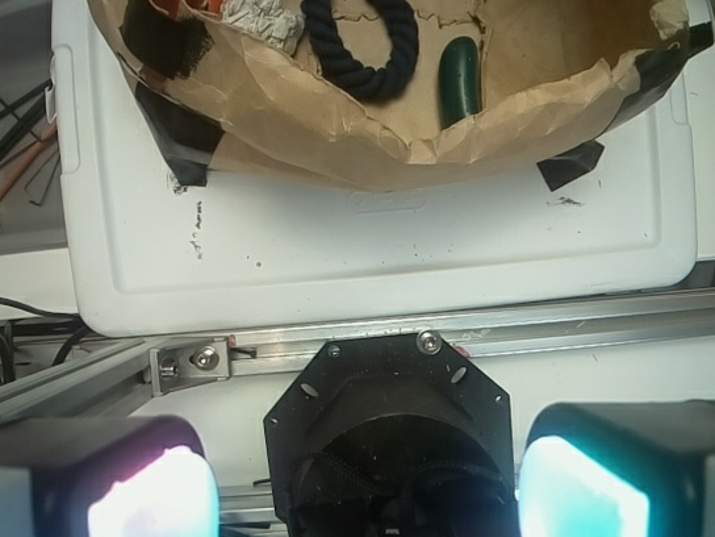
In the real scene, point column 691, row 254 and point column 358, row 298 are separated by 23.2 cm, point to point.
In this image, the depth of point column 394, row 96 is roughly 28.0 cm.
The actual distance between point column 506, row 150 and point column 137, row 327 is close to 25.3 cm.
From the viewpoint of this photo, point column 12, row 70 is 41.9 cm away.
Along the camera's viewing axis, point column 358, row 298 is 28.5 cm out.
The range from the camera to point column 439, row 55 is 28.1 cm.
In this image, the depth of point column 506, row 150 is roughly 16.9 cm.
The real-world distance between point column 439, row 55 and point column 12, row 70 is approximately 44.0 cm.
